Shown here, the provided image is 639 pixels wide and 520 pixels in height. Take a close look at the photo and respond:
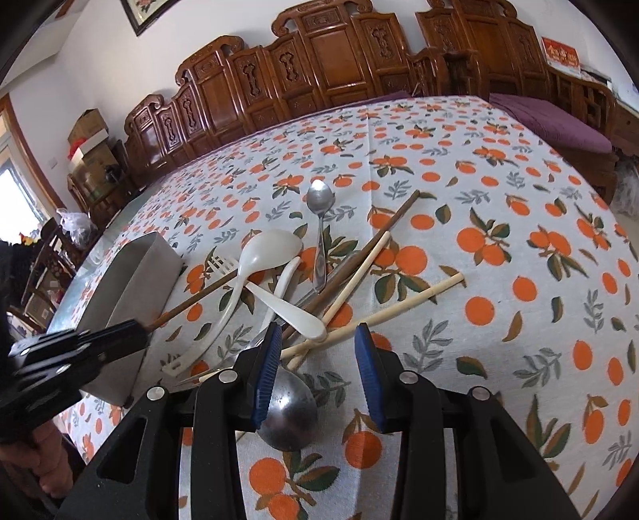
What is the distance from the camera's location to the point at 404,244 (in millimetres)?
187

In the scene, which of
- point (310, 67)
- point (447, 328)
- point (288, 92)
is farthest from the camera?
point (288, 92)

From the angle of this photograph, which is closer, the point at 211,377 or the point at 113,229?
the point at 211,377

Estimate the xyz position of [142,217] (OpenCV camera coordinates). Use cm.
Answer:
(-48.0, -14.4, 53.7)

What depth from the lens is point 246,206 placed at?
1.050 feet

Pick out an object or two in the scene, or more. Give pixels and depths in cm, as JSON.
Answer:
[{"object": "tray", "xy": [132, 280], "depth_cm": 19.9}, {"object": "brown chopstick", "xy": [191, 300], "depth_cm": 22.6}, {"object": "steel ladle", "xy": [289, 416], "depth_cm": 11.2}]

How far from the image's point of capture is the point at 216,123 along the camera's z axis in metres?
1.19

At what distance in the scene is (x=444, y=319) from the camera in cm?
13.7

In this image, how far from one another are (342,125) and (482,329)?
45.8cm

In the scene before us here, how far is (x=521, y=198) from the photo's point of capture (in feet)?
0.57

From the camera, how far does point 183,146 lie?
1.33 m

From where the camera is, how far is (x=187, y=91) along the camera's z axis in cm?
107.3

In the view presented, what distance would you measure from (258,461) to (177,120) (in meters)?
1.80

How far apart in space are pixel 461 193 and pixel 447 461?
0.730 feet

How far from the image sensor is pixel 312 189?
252 millimetres

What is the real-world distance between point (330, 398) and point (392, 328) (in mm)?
57

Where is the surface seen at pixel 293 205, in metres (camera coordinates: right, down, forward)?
(-0.029, -0.075, 0.278)

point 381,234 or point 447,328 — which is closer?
point 447,328
